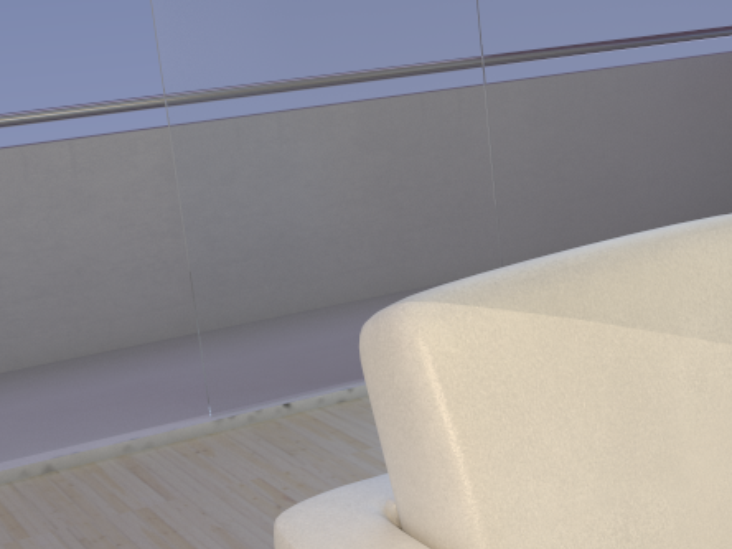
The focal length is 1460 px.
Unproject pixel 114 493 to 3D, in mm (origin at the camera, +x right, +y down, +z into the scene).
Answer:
(-633, 557, 3757)

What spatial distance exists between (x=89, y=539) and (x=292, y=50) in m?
1.51

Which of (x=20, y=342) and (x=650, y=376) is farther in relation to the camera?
(x=20, y=342)

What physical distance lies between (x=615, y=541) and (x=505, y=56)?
9.88 feet

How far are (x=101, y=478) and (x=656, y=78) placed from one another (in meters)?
2.19

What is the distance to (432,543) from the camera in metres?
1.66

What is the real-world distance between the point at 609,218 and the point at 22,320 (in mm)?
2003

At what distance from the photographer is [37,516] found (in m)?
3.65

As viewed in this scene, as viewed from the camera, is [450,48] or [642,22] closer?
[450,48]

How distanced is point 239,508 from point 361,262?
1060 mm

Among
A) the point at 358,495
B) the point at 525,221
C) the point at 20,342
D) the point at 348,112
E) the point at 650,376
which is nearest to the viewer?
the point at 650,376

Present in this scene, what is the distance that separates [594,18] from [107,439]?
1.97 meters

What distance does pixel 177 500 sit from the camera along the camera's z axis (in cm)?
365

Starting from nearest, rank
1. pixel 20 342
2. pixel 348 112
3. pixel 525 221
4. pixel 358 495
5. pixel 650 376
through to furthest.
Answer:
pixel 650 376, pixel 358 495, pixel 348 112, pixel 525 221, pixel 20 342

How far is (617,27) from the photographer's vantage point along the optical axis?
464 cm

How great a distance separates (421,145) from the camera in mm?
4394

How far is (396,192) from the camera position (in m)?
4.38

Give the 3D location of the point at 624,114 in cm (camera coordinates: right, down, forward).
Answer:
(83, -52, 470)

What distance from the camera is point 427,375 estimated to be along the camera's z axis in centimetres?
162

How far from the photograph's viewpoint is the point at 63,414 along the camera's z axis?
174 inches

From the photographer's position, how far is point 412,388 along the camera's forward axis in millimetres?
1638

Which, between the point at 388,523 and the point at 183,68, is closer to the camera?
the point at 388,523

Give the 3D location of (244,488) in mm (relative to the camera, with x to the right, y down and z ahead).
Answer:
(-300, 536, 3672)
